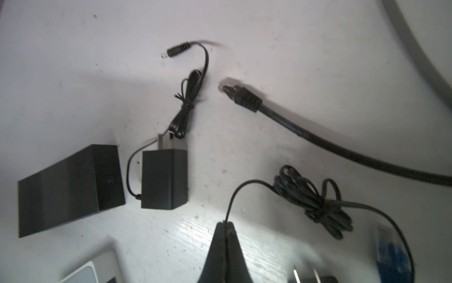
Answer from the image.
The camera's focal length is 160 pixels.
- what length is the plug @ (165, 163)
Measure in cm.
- Approximately 7.1cm
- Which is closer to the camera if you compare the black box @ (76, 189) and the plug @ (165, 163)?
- The plug
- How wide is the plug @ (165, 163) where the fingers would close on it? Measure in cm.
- Approximately 4.0cm
